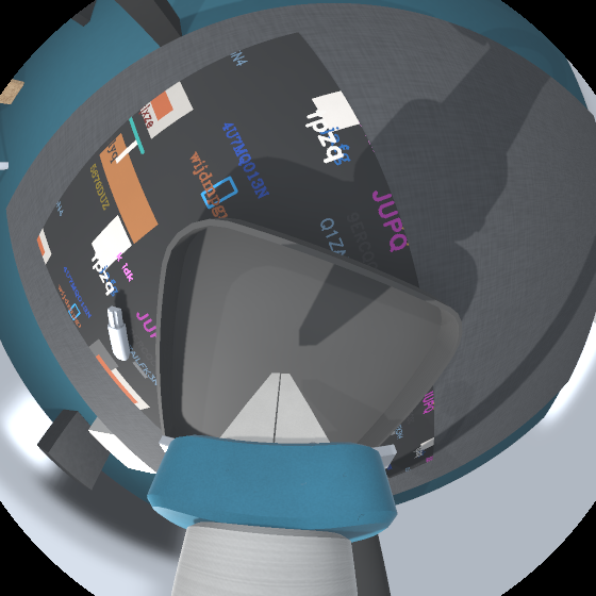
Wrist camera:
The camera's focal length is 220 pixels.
**Question:** I need to know which of the spot at pixel x=399, y=368 and the spot at pixel x=439, y=201 is farther from the camera.
(1) the spot at pixel x=439, y=201 (2) the spot at pixel x=399, y=368
**Answer:** 2

**Question:** What is the depth value of the plug at x=118, y=333?
(1) 0.143 m (2) 0.078 m
**Answer:** 1

**Question:** How far from the camera would you say the tray at x=292, y=327 is?
(1) 0.154 m (2) 0.268 m
**Answer:** 1

**Question:** Looking at this photo, is the spot at pixel x=150, y=420 or the spot at pixel x=227, y=310 farther from where the picture was taken?
(1) the spot at pixel x=150, y=420 (2) the spot at pixel x=227, y=310
**Answer:** 1

**Question:** How far does the spot at pixel x=120, y=275 lie from the point of view of this shot?
(1) 0.080 m (2) 0.137 m
**Answer:** 2

**Question:** Tell me the distance from the viewpoint to the spot at pixel x=195, y=68.
(1) 0.085 m (2) 0.356 m (3) 0.221 m (4) 0.137 m
**Answer:** 1

**Question:** Give me the direct distance from the plug at x=118, y=333 to the tray at x=292, y=327.
(1) 0.146 m (2) 0.303 m (3) 0.070 m (4) 0.630 m
**Answer:** 1

